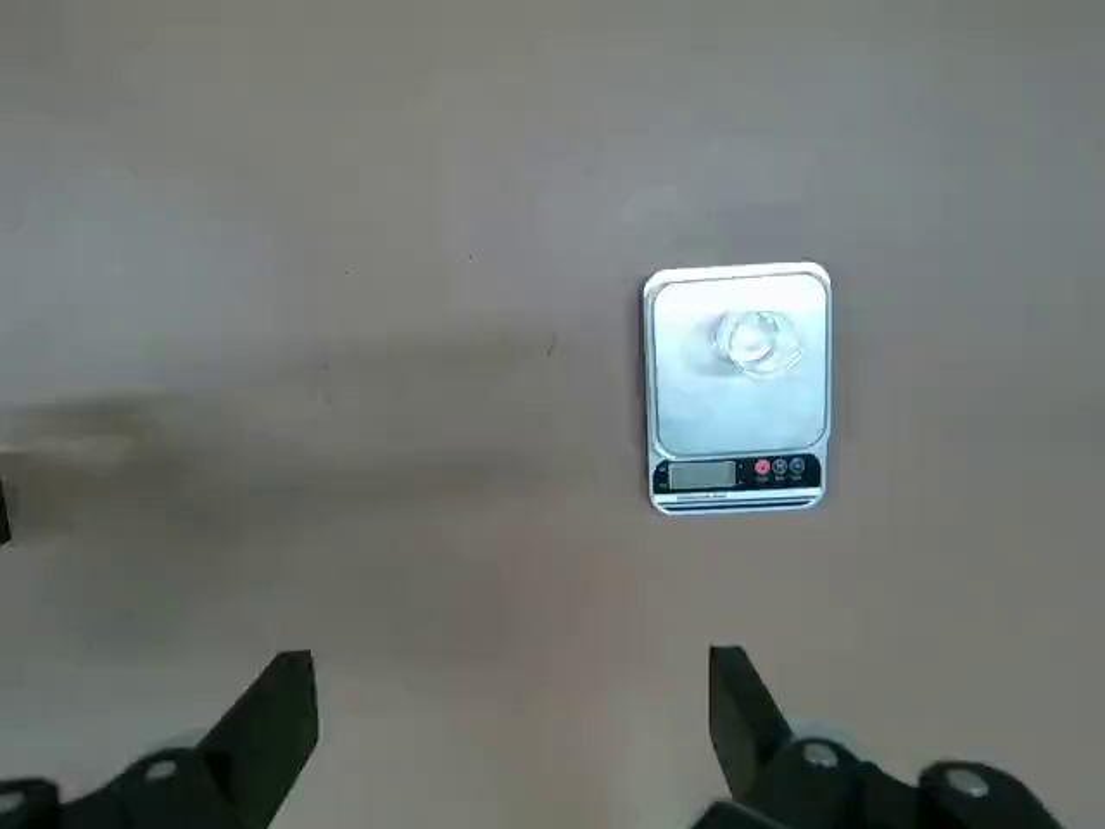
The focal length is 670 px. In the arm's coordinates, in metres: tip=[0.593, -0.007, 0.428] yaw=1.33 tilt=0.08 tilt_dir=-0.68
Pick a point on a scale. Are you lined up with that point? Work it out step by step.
Scale: at (738, 337)
Going straight down, the gripper lands at: (563, 387)
Error right in the image ≈ 0.136 m
Error up in the image ≈ 0.045 m
Image right, in the arm's axes = (cos(yaw), sin(yaw)) = (cos(1.33), sin(1.33)) = (0.238, 0.971)
Image up, in the arm's axes = (-sin(yaw), cos(yaw)) = (-0.971, 0.238)
Move = error right × image right + error up × image up = 0.136 × (0.238, 0.971) + 0.045 × (-0.971, 0.238) = (-0.011, 0.143) m
New position = tip + move = (0.593, -0.007) + (-0.011, 0.143) = (0.582, 0.136) m
Distance to move = √((-0.011)² + 0.143²) = 0.143 m
Lined up (within 0.02 m)? 0.143 ≥ 0.02, so no
